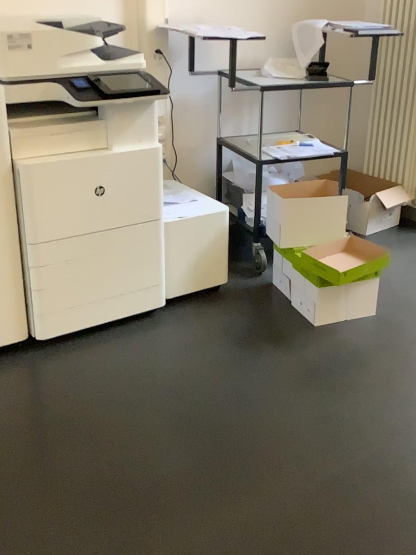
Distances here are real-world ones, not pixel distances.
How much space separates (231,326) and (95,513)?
1.20 meters

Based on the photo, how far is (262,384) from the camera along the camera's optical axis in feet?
8.77

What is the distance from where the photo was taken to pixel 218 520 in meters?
2.03

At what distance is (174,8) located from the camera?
11.6 ft

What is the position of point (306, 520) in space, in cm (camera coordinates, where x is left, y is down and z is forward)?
(-28, 67, 203)

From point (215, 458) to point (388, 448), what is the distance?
0.56 m

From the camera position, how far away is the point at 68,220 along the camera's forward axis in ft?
8.96

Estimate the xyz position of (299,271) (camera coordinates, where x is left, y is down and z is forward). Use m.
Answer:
(-0.40, -0.03, 3.10)

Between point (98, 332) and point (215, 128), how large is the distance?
56.0 inches

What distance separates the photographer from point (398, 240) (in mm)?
3959

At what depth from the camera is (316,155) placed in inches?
136

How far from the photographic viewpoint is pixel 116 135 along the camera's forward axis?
2800mm

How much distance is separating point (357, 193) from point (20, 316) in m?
2.19

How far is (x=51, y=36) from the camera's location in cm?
275

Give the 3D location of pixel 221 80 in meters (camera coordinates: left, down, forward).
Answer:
(-0.07, -1.03, 3.74)

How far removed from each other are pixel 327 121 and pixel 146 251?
203cm

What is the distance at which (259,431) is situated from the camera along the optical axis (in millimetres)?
2409
